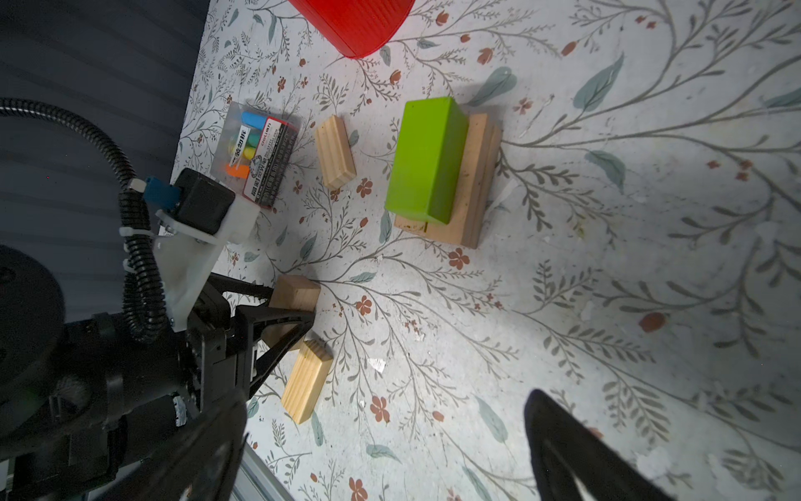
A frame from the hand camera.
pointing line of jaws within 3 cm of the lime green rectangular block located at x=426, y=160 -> no
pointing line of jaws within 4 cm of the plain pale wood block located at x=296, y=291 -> no
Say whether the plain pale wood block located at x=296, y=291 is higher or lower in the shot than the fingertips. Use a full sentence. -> In the shot, the plain pale wood block located at x=296, y=291 appears higher than the fingertips.
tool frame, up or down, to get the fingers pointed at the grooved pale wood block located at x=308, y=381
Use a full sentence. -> In the gripper frame, pointing straight at the grooved pale wood block located at x=308, y=381 requires the gripper to move down.
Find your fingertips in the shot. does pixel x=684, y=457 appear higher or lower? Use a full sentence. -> Pixel x=684, y=457 is lower in the shot.
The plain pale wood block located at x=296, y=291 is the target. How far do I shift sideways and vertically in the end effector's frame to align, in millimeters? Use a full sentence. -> To line the gripper up with the plain pale wood block located at x=296, y=291 in its own frame, it should move 74 mm left and 55 mm down.
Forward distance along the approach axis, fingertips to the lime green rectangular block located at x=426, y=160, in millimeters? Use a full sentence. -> Along where the gripper points, the separation between its tips and the lime green rectangular block located at x=426, y=160 is 92 mm.
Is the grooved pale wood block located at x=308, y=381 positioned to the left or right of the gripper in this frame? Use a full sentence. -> The grooved pale wood block located at x=308, y=381 is positioned to the gripper's left.
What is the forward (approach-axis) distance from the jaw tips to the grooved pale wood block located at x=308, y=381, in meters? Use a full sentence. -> To be level with the grooved pale wood block located at x=308, y=381, the gripper must still advance 0.105 m.
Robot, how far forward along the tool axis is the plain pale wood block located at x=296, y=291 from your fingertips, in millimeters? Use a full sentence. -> In the gripper's forward direction, the gap from the tips to the plain pale wood block located at x=296, y=291 measures 138 mm.
